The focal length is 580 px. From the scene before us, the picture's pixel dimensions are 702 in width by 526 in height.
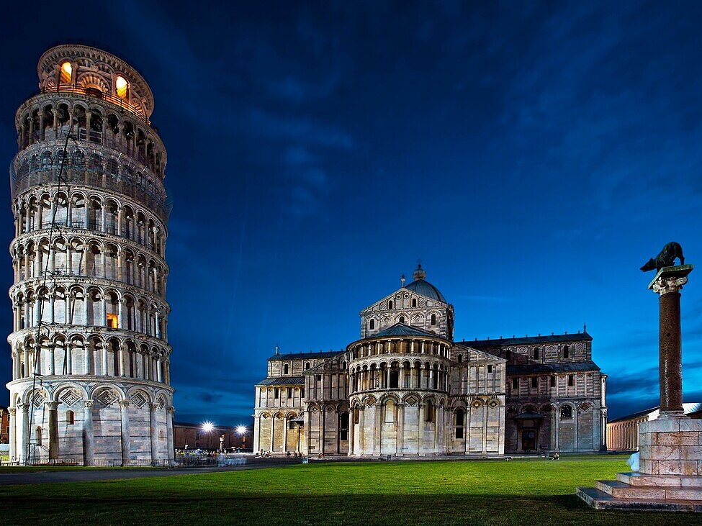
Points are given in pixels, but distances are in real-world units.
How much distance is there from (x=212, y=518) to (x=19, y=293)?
4324 cm

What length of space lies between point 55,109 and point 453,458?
53.7 meters

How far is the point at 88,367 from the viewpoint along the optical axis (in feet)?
152

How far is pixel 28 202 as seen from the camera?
4938 centimetres

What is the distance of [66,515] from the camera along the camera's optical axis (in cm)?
1329

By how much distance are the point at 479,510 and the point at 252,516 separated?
17.8ft

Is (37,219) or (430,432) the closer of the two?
(37,219)

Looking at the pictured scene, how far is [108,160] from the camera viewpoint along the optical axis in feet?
168

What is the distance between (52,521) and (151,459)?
37926 millimetres

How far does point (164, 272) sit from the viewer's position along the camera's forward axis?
56.4 meters

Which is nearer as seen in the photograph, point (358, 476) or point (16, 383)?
point (358, 476)

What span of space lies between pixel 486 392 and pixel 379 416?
51.3 ft

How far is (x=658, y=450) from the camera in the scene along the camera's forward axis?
1673 cm

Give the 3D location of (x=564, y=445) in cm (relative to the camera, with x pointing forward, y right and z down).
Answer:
(7860, 2865, 2452)

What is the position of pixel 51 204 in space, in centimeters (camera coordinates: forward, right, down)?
(4907, -2585, -503)

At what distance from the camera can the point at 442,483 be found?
23.1 meters

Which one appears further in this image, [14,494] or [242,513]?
[14,494]

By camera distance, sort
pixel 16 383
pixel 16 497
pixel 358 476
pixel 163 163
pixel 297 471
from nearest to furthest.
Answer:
pixel 16 497, pixel 358 476, pixel 297 471, pixel 16 383, pixel 163 163

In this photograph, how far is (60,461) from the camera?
4349cm

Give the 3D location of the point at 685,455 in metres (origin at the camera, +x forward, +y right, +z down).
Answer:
(16.48, 9.38, 5.41)

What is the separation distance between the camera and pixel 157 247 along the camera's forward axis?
55.8 metres

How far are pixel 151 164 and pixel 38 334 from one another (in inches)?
795

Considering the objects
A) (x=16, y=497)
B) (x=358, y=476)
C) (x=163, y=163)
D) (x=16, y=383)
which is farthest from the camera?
(x=163, y=163)
